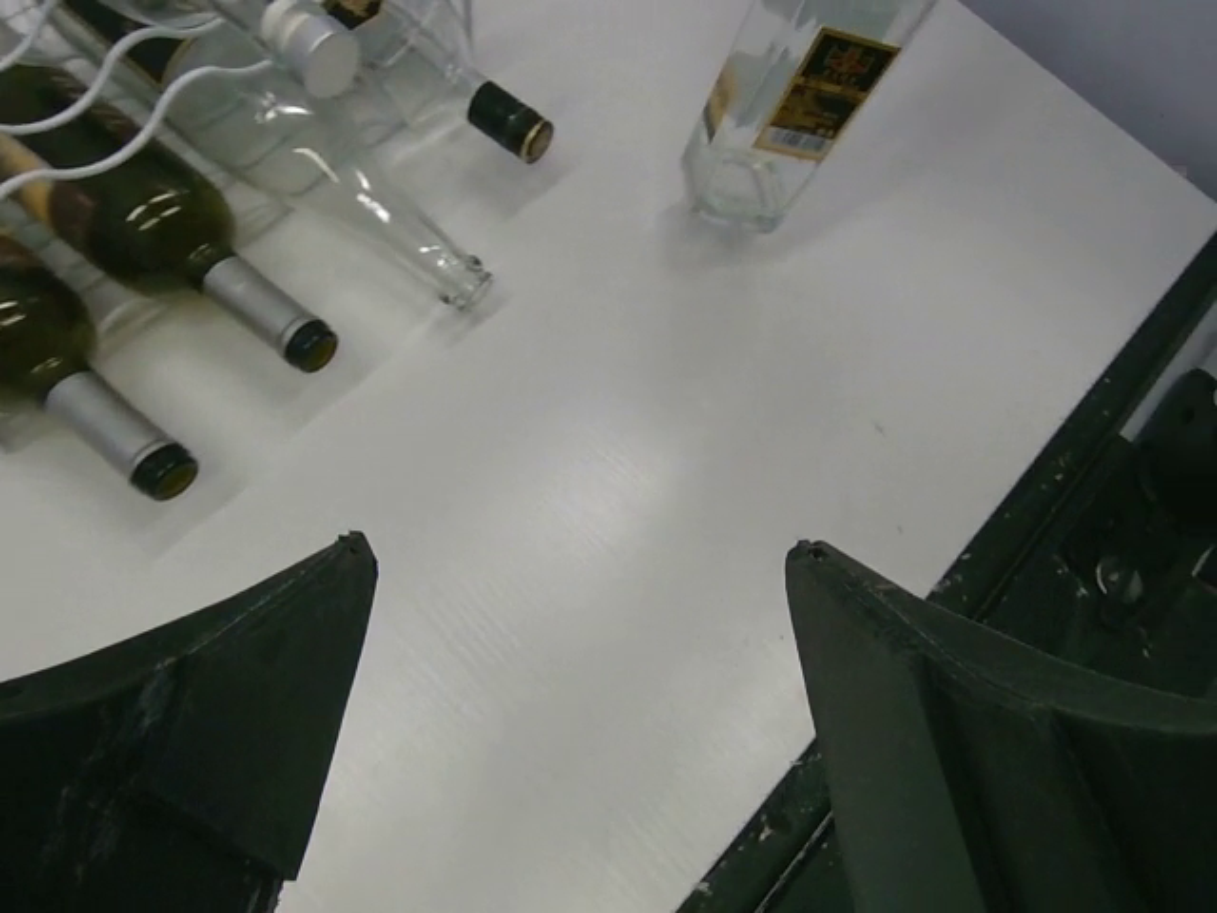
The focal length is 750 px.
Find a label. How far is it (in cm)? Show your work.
Location: (843, 67)
Edge pixels: (792, 155), (861, 39)
Size in pixels = √((861 − 792)² + (155 − 39)²) = 135 px
Real size ≈ 7.0 cm
Depth = focal length × real size ÷ size in pixels = 750 × 7.0 ÷ 135 = 38.9 cm
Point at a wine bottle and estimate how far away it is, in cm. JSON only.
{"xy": [48, 337], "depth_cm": 34.9}
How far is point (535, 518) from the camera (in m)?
0.420
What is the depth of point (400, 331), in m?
0.447
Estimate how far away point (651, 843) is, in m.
0.370
